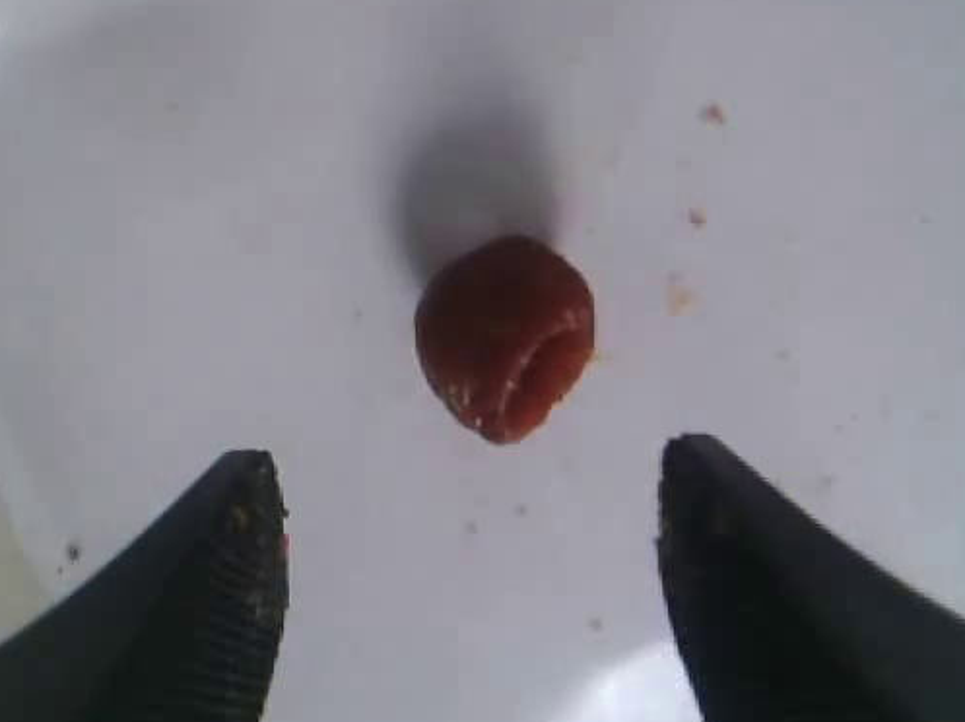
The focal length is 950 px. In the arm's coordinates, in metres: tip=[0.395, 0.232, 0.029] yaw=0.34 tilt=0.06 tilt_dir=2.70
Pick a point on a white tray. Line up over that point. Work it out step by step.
White tray: pixel (175, 105)
Where the gripper would land: (470, 428)
Error right in the image: about -0.049 m
Error up in the image: about 0.043 m
Image right, in the arm's axes = (cos(yaw), sin(yaw)) = (cos(0.34), sin(0.34)) = (0.943, 0.333)
Image up, in the arm's axes = (-sin(yaw), cos(yaw)) = (-0.333, 0.943)
Move = error right * image right + error up * image up = -0.049 * (0.943, 0.333) + 0.043 * (-0.333, 0.943) = (-0.061, 0.024) m
Target = tip + move = (0.395, 0.232) + (-0.061, 0.024) = (0.334, 0.256) m
Length of the move = sqrt((-0.061)^2 + 0.024^2) = 0.066 m
Lined up to begin with (within 0.02 m)? 0.066 >= 0.02, so no
